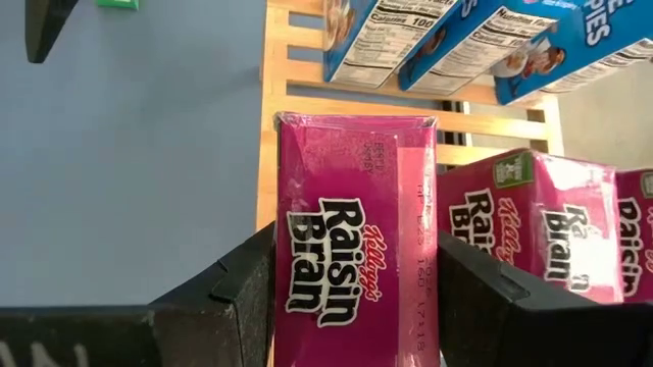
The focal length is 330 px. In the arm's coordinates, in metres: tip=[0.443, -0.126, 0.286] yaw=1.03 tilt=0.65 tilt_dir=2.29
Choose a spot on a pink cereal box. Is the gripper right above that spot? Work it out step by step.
Pink cereal box: at (351, 234)
Where the gripper would land: (356, 239)
Gap right in the picture ≈ -0.010 m
Gap up in the picture ≈ -0.001 m
Picture right, in the arm's axes = (cos(yaw), sin(yaw)) = (cos(1.03), sin(1.03)) = (0.515, 0.857)
Picture up, in the arm's axes = (-sin(yaw), cos(yaw)) = (-0.857, 0.515)
Move = gap right · picture right + gap up · picture up = -0.010 · (0.515, 0.857) + (-0.001) · (-0.857, 0.515) = (-0.004, -0.009) m
New position = tip + move = (0.443, -0.126) + (-0.004, -0.009) = (0.439, -0.135) m
Distance to move = √((-0.004)² + (-0.009)²) = 0.010 m
Lined up (within 0.02 m)? 0.010 < 0.02, so yes
